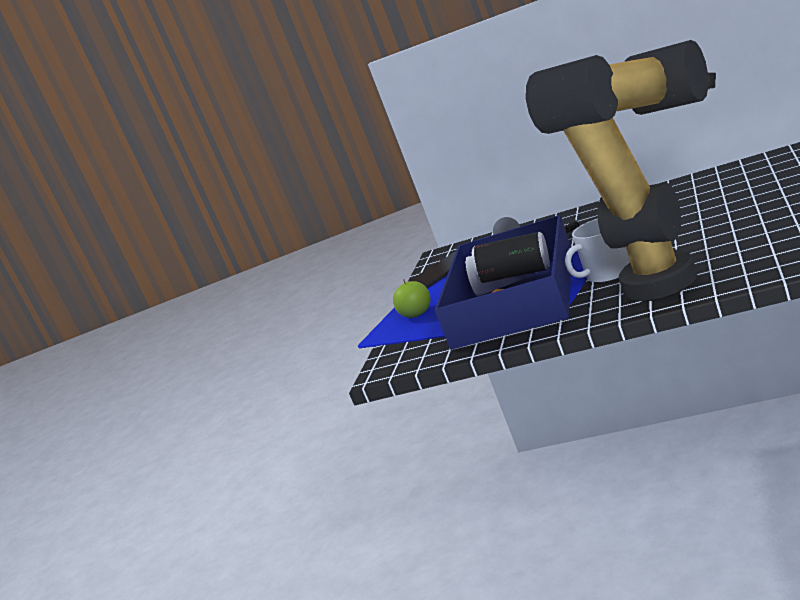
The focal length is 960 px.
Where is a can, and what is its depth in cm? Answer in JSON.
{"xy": [510, 257], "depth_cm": 162.0}
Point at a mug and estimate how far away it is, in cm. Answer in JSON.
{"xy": [595, 255], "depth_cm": 158.4}
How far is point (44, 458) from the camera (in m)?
3.805
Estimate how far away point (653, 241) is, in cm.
144.6
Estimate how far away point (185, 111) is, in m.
5.088
